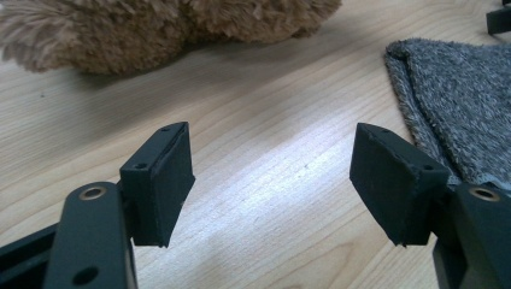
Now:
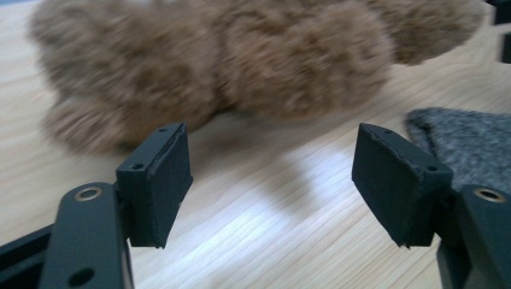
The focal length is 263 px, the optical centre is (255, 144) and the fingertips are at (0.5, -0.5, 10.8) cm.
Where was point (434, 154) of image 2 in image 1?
[411, 82]
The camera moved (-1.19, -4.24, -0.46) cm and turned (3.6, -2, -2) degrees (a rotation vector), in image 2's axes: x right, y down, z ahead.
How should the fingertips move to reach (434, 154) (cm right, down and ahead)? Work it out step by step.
Match in image 1: (411, 82)
Lens distortion: small
Without the rotation = (411, 82) rotated by (-3.6, 2, 2) degrees = (423, 104)
Disparity in y = 104 - 154 = -50 px
Pixels from centre = 104 - 144 = -40 px
Depth = (focal length · move down - pixels from centre · move ahead) / disparity = (263 · (-4.24) - (-40) · (-0.46)) / (-50) = (-1115.12 - 18.4) / (-50) = -1133.52 / (-50) = 22.7 cm
Right of the camera ≈ 15.6 cm
Down from the camera ≈ 0.9 cm
Offset = (right, down, depth) - fingertips = (15.6, 0.9, 22.7) - (0.5, -0.5, 10.8) = (15.1, 1.4, 11.9) cm
Would closing now pinch that exact spot? no
